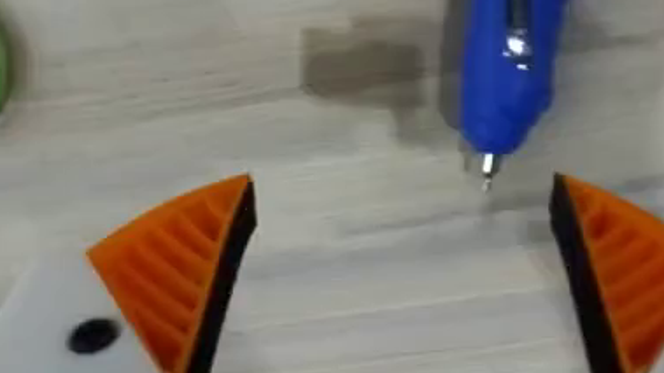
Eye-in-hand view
what is distance of pixel x=589, y=41 to the camera
A rough figure will do. Answer in a sentence.
From the look of it, pixel x=589, y=41 is 34 cm from the camera.

Is distance camera to pixel x=475, y=69 smaller than 50 cm? (Y/N)
Y.

Which has the lower depth value, pixel x=430, y=365 or pixel x=500, y=142? Answer in a sentence.
From the camera's viewpoint, the closer of pixel x=430, y=365 and pixel x=500, y=142 is pixel x=500, y=142.

Which is further off, pixel x=650, y=77 or pixel x=246, y=309? Answer in a sentence.
Of pixel x=650, y=77 and pixel x=246, y=309, the more distant from the viewpoint is pixel x=246, y=309.

Can you tell how far pixel x=263, y=86 is from the camera? A rough figure will do. Answer in a sentence.
The range from the camera to pixel x=263, y=86 is 36 cm.

